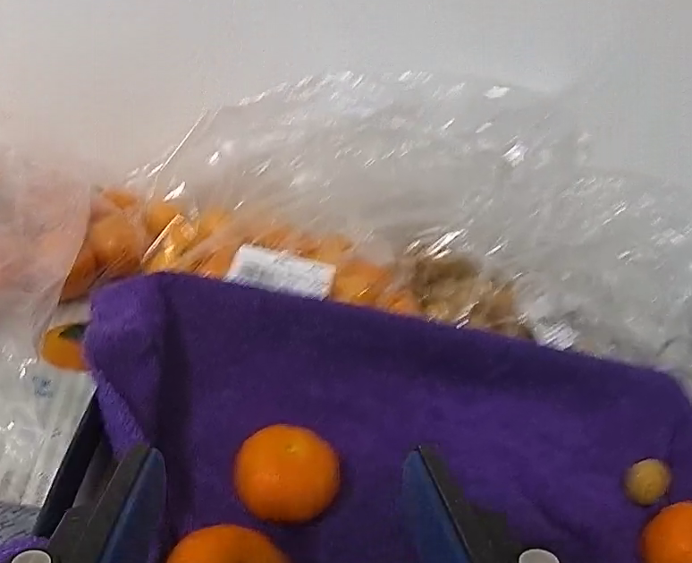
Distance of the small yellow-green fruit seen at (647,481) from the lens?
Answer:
Approx. 24 centimeters
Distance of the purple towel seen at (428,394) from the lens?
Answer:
Approx. 28 centimeters
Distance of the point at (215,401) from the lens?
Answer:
Approx. 24 centimeters
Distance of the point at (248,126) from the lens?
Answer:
Approx. 31 centimeters
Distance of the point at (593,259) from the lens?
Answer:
Approx. 37 centimeters
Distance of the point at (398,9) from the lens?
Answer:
Approx. 34 centimeters
